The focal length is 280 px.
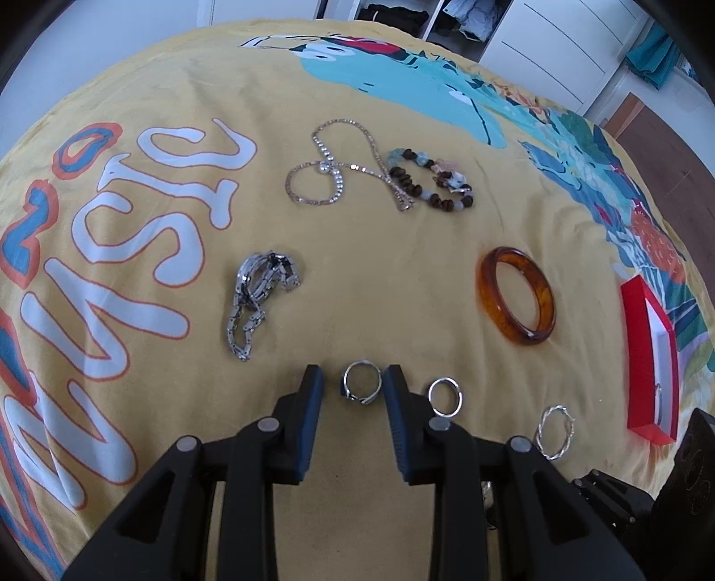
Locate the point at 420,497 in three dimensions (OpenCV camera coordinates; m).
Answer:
(0.031, 0.090, 0.100)

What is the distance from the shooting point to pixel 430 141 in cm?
22.6

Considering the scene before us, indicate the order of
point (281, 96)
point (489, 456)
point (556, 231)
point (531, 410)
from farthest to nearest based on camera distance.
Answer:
point (556, 231)
point (281, 96)
point (531, 410)
point (489, 456)

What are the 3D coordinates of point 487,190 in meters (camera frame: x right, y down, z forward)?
(0.122, -0.102, 0.216)

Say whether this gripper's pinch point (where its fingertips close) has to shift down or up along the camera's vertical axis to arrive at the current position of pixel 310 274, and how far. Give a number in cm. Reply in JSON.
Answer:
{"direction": "up", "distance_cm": 4.8}

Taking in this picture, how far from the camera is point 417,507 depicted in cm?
9.7

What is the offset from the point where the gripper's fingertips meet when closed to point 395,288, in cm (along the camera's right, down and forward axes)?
(2.3, -4.2, 1.7)

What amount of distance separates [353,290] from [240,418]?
0.08 metres

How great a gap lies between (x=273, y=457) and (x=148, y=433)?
0.06 m

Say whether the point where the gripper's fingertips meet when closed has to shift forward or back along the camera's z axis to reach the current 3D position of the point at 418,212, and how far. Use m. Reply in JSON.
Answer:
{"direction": "forward", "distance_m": 0.049}

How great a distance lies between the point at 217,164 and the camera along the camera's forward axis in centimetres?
15.1

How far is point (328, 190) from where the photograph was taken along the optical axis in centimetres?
16.8

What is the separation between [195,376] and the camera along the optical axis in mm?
99

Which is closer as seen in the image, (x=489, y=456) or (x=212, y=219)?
(x=489, y=456)

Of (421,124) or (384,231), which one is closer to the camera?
(384,231)

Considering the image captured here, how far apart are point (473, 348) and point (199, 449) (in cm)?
14.0

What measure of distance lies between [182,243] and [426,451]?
0.14 metres

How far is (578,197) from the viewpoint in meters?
0.31

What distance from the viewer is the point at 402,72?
1.113ft

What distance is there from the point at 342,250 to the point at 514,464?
129 millimetres

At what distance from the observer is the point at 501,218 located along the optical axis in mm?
204

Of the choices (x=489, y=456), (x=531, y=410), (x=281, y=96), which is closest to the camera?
(x=489, y=456)

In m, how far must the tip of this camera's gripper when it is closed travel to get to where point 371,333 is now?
0.02

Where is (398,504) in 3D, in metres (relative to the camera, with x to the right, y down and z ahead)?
(0.020, 0.090, 0.097)

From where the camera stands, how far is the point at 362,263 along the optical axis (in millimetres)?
149

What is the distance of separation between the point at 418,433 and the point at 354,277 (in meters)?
0.09

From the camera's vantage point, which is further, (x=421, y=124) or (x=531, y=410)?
(x=421, y=124)
